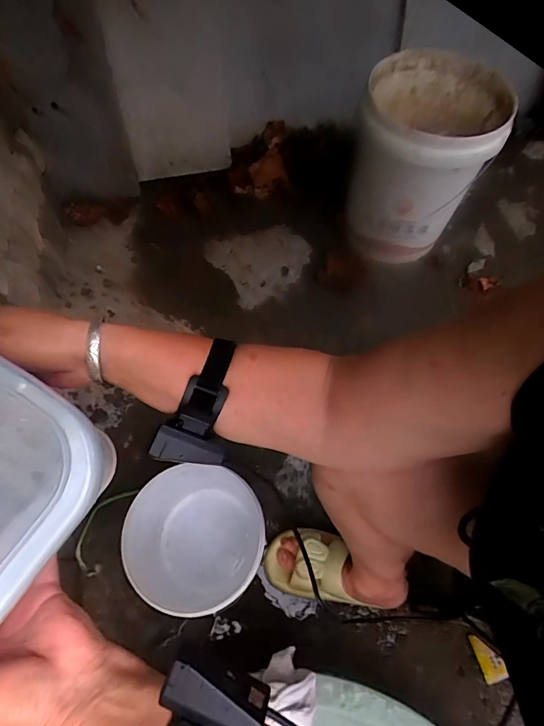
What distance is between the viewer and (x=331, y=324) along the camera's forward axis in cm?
102.2

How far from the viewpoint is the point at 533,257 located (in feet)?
3.30

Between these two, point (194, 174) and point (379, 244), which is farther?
point (194, 174)

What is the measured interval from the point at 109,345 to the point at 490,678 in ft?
2.70

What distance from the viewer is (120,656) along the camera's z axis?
11.88 inches

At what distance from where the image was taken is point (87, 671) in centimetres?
28.7

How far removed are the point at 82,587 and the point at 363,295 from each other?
857mm

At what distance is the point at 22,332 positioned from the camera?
320mm

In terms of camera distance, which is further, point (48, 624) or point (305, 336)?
point (305, 336)

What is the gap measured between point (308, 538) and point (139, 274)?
75.3 cm

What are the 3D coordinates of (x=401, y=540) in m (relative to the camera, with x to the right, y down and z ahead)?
(0.140, 0.193, 0.436)

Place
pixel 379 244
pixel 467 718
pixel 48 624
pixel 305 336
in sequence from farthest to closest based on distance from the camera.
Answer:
pixel 305 336
pixel 379 244
pixel 467 718
pixel 48 624

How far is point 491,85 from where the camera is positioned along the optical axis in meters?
0.80

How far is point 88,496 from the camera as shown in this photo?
0.870 feet

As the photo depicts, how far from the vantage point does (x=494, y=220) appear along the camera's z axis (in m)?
1.06

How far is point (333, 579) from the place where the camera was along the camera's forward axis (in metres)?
0.68

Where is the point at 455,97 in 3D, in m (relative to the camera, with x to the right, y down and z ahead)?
(0.383, -0.552, 0.836)

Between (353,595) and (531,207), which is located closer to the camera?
(353,595)

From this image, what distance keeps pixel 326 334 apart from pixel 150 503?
572mm

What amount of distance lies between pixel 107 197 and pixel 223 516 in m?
0.85

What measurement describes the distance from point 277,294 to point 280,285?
0.082 feet

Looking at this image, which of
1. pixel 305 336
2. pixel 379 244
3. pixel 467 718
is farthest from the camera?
pixel 305 336

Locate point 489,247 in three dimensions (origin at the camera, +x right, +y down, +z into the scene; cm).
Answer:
(57.5, -30.6, 106.3)
